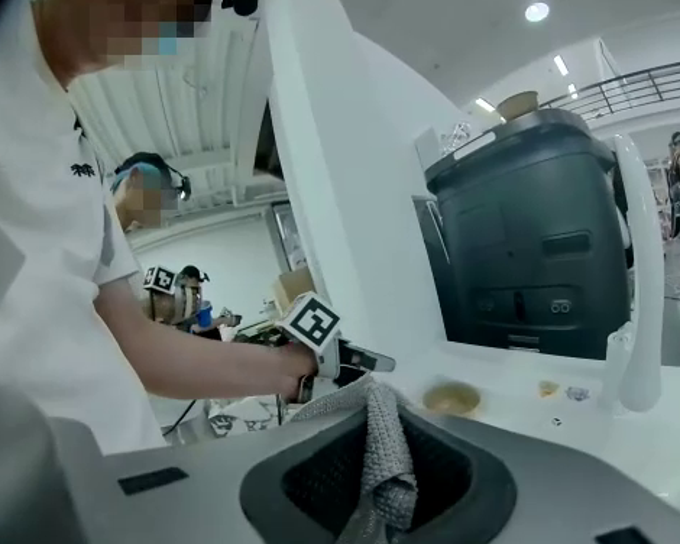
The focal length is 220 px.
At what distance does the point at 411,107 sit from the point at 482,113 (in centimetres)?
162.4

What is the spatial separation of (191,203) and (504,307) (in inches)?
154.20

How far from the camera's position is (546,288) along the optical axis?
1.332 feet

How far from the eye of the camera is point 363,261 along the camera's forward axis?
50.2cm

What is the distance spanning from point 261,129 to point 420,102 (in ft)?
5.581

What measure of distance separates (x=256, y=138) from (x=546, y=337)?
2.699 m

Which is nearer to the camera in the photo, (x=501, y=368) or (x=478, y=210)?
(x=501, y=368)

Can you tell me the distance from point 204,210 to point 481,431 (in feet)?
13.215

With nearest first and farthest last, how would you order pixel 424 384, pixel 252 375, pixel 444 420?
pixel 444 420, pixel 252 375, pixel 424 384

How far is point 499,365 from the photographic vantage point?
35.8 centimetres

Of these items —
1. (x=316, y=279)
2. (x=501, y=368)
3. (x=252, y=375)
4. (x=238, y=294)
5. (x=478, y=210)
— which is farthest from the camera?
(x=238, y=294)

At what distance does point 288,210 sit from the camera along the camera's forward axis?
7.873 feet

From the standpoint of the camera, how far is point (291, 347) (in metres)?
0.295

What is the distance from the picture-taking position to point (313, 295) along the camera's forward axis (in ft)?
1.022

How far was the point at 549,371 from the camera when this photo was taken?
26.6cm

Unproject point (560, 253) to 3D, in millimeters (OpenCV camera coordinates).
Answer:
(518, -63, 365)

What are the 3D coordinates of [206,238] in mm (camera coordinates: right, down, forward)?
(-2007, -536, 3171)

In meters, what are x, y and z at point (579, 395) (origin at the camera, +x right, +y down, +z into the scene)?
(0.379, 0.192, 0.186)

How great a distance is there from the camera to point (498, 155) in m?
0.448

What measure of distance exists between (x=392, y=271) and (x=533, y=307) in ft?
1.331

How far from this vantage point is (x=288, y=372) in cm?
28.3

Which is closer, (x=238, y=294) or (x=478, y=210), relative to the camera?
(x=478, y=210)
